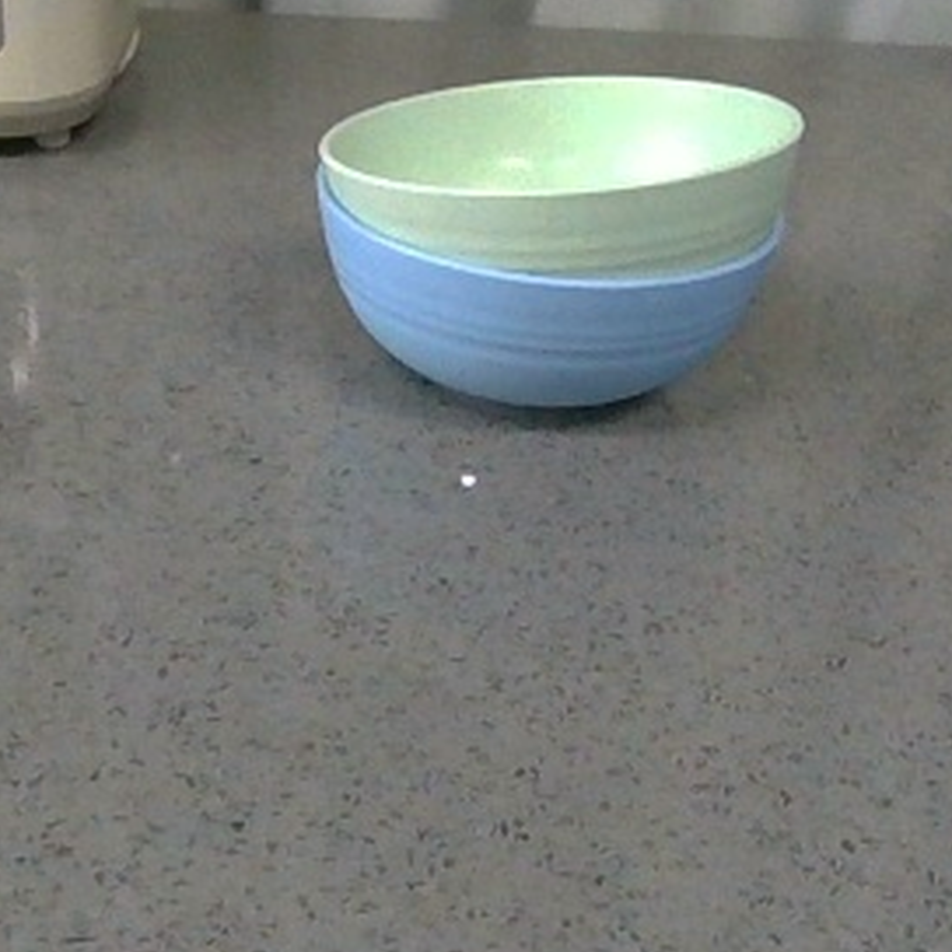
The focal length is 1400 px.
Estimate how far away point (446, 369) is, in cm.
38.8
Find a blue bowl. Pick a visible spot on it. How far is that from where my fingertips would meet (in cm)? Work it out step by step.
Where the fingertips would meet: at (440, 794), depth: about 10.2 cm
Blue bowl: at (509, 337), depth: about 36.6 cm
Ahead = object depth - fingertip depth = 36.6 - 10.2 = 26.4 cm
Right of the fingertips: about 4.1 cm
Down from the fingertips: about -6.4 cm
Total distance = sqrt(ahead^2 + right^2 + down^2) = sqrt(26.4^2 + 4.1^2 + (-6.4)^2) = 27.5 cm
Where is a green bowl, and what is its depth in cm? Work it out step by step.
Pixel: (565, 208)
Edges: (330, 176), (789, 176)
Apparent span = 789 - 330 = 459 px
Physical span: about 12.1 cm
Depth = focal length * physical span / apparent span = 1400 * 12.1 / 459 = 36.9 cm
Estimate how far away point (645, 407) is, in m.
0.42
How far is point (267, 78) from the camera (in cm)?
68.7
